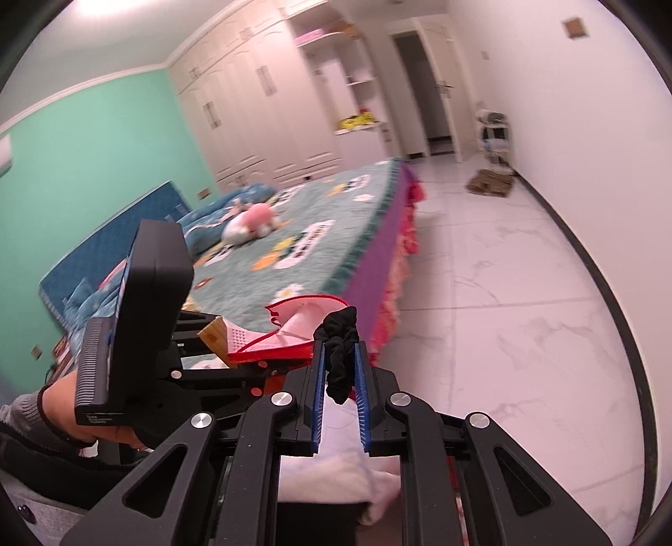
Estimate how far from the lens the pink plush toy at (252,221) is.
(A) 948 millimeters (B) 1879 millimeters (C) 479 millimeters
A
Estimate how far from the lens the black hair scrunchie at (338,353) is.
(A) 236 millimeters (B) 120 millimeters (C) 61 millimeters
B
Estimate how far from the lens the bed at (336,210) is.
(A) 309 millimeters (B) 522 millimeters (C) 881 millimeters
C
